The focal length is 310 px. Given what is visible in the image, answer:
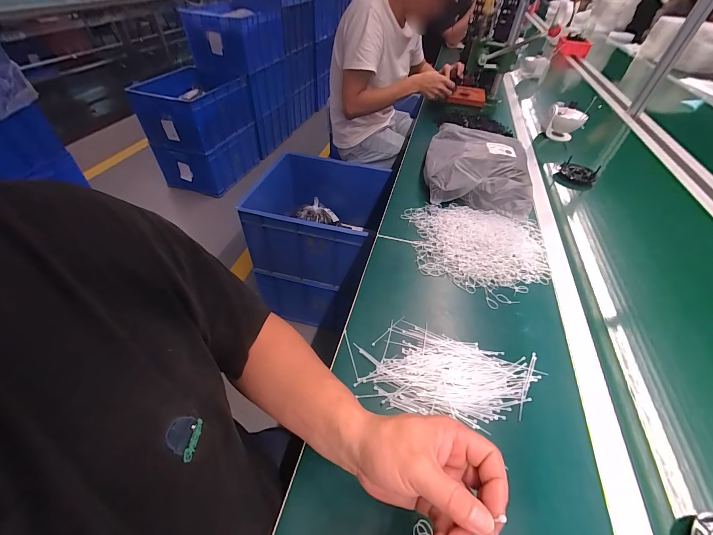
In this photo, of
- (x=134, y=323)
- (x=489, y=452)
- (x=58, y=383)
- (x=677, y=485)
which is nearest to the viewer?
(x=58, y=383)

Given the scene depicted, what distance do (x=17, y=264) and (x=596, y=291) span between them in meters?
0.753

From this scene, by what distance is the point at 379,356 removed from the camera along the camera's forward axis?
0.460 m

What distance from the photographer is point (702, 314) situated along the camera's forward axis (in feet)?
2.664

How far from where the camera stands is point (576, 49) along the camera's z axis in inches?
79.29

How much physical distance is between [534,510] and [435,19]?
1.618 m

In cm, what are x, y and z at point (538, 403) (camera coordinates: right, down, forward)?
(24.6, 18.4, 42.0)

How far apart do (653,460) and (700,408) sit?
63.6 cm

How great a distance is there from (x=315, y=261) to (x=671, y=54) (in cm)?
151.4

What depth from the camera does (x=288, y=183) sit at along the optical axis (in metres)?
1.373

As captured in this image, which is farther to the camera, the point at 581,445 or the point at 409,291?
the point at 409,291

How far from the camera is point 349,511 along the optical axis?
13.31 inches

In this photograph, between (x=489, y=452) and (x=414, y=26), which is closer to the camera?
(x=489, y=452)

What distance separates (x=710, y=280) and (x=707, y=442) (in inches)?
15.61

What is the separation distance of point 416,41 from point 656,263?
3.728ft

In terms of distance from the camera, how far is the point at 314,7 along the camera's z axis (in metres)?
1.935

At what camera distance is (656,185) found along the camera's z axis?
1.052 metres

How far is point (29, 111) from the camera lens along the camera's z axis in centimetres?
101.7

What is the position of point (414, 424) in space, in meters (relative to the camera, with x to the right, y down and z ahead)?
(0.050, 0.135, 0.267)

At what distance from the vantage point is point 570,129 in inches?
40.54

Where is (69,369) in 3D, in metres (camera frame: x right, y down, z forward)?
(-0.154, 0.055, 0.167)

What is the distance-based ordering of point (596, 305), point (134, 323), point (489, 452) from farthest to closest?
point (596, 305), point (489, 452), point (134, 323)
